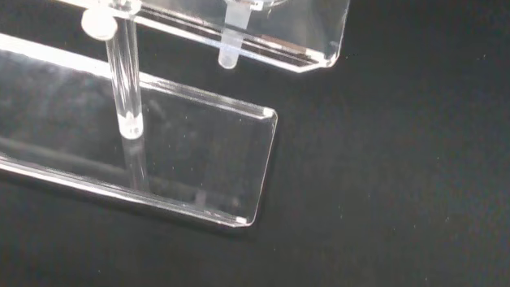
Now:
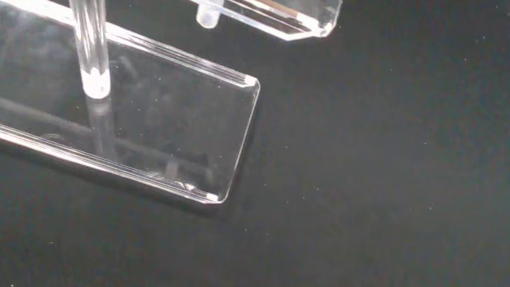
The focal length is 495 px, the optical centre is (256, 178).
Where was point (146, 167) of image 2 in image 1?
[179, 197]
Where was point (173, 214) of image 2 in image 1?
[206, 238]
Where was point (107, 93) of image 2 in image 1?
[141, 134]
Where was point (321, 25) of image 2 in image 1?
[327, 57]
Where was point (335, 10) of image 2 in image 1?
[338, 43]
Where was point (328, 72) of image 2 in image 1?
[339, 99]
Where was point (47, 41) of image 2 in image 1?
[84, 92]
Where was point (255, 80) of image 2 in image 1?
[272, 112]
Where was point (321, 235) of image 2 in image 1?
[346, 249]
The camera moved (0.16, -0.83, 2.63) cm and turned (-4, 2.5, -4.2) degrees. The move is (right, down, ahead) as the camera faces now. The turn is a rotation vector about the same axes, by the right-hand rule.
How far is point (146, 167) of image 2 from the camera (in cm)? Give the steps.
In image 1: (179, 197)
Lens distortion: small
Without the rotation = (179, 197) rotated by (4, -2.5, 4.2) degrees = (157, 156)
Disparity in x = 157 - 146 = 11 px
Pixels from centre = 157 - 256 = -99 px
Depth = (focal length × move right - pixels from centre × move ahead) / disparity = (495 × 0.16 - (-99) × 2.63) / 11 = (79.2 - (-260.37)) / 11 = 339.57 / 11 = 30.9 cm
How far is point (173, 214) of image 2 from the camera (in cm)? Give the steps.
In image 1: (206, 238)
Lens distortion: small
Without the rotation = (206, 238) rotated by (4, -2.5, 4.2) degrees = (181, 199)
Disparity in y = 199 - 214 = -15 px
Pixels from centre = 199 - 178 = 21 px
Depth = (focal length × move down - pixels from centre × move ahead) / disparity = (495 × (-0.83) - 21 × 2.63) / (-15) = (-410.85 - 55.23) / (-15) = -466.08 / (-15) = 31.1 cm
